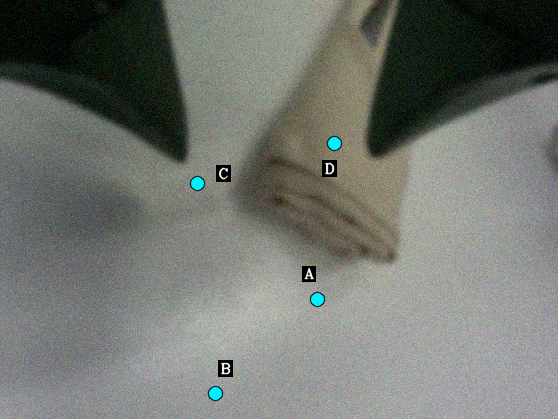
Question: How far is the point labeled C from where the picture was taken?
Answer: 18.6 cm

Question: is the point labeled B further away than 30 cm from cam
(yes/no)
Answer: no

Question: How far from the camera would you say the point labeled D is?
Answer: 20.4 cm

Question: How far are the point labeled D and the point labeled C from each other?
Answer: 7.5 cm

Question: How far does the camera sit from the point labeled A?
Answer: 20.5 cm

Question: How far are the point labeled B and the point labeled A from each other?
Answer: 7.1 cm

